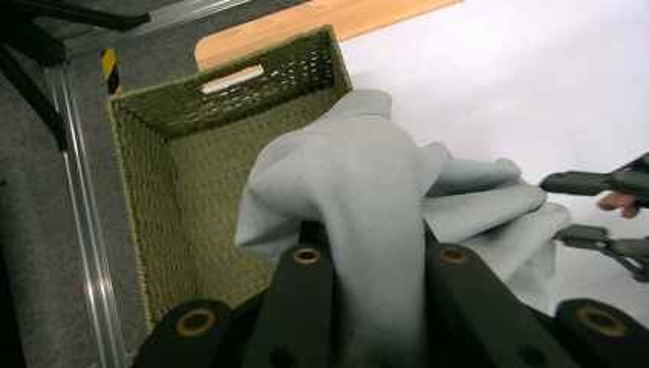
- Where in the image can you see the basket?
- (184,190)
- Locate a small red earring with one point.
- This image doesn't seem to have a small red earring in it.
